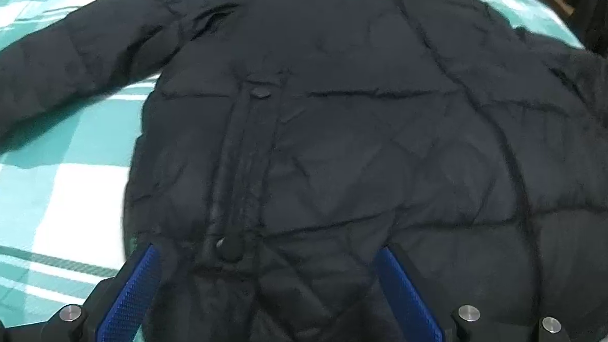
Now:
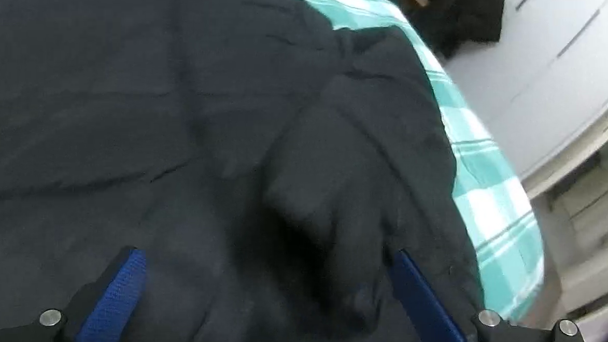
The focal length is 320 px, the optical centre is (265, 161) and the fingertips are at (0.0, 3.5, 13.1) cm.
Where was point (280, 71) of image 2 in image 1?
[491, 51]
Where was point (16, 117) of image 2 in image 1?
[314, 54]
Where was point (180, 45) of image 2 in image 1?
[416, 25]
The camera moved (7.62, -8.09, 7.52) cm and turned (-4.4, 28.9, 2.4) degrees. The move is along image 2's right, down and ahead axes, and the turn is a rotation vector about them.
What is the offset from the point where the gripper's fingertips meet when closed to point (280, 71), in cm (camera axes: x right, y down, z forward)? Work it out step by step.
Match in image 1: (491, 51)
Lens distortion: too large to triangulate
Depth by eye ≈ 30.3 cm
Right of the camera ≈ 1.5 cm
Down from the camera ≈ -8.8 cm
From the fingertips = (right, down, depth) - fingertips = (1.5, -8.8, 30.3) - (0.0, 3.5, 13.1) = (1.5, -12.3, 17.2) cm
Would closing now pinch that exact spot? no
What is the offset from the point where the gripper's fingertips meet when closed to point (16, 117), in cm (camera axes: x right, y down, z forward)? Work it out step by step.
Match in image 1: (314, 54)
Lens distortion: too large to triangulate
Depth by eye ≈ 16.3 cm
Right of the camera ≈ -16.5 cm
Down from the camera ≈ -2.9 cm
From the fingertips = (right, down, depth) - fingertips = (-16.5, -2.9, 16.3) - (0.0, 3.5, 13.1) = (-16.5, -6.4, 3.2) cm
Would closing now pinch that exact spot? no
